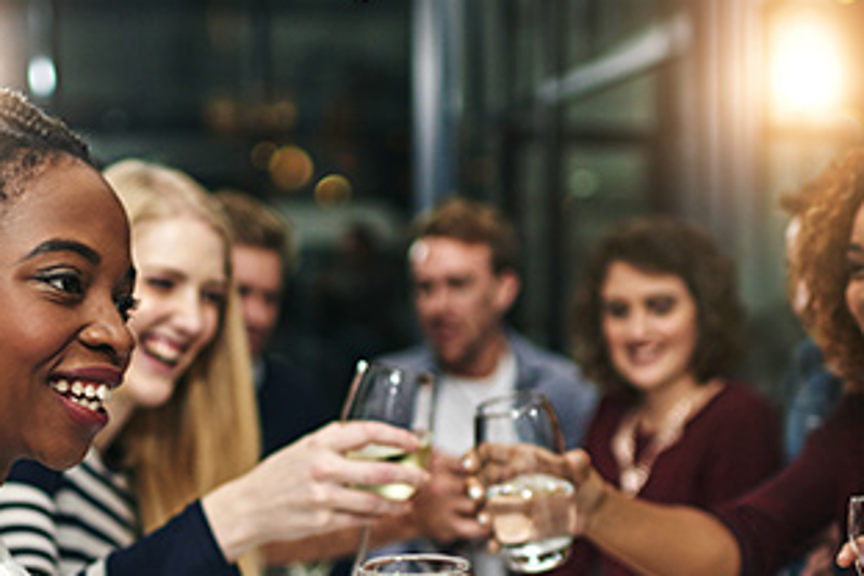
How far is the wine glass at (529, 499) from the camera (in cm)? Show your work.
Endpoints: (508, 397), (546, 572)
Actual span ≈ 24.6 cm
Span in the image = √((546 - 508)² + (572 - 397)²) = 179 px
Focal length ≈ 1280 px
Distance = focal length · actual span / span in the image = 1280 · 24.6 / 179 = 175.9 cm
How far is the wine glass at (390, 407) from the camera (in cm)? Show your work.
Endpoints: (386, 363), (383, 496)
Actual span ≈ 17.9 cm
Span in the image = √((386 - 383)² + (496 - 363)²) = 133 px
Distance = focal length · actual span / span in the image = 1280 · 17.9 / 133 = 172.3 cm
